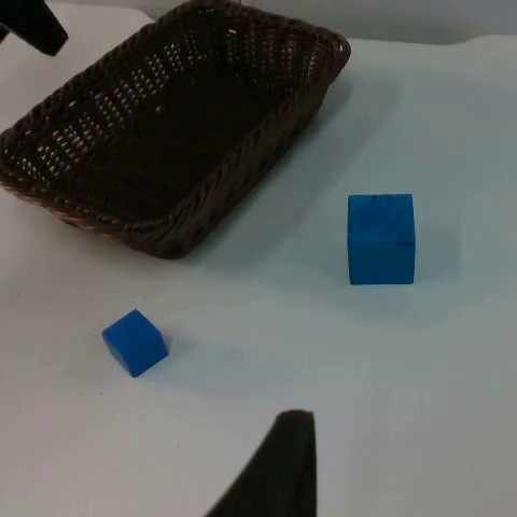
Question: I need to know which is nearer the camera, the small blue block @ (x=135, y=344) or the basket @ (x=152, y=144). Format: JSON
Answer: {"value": "small blue block"}

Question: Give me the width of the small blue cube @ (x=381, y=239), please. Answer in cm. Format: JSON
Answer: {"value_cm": 4.8}

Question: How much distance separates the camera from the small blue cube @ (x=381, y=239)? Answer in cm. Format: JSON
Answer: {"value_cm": 46.8}

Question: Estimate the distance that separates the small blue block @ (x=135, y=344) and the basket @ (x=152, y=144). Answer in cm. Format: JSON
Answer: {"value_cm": 23.7}

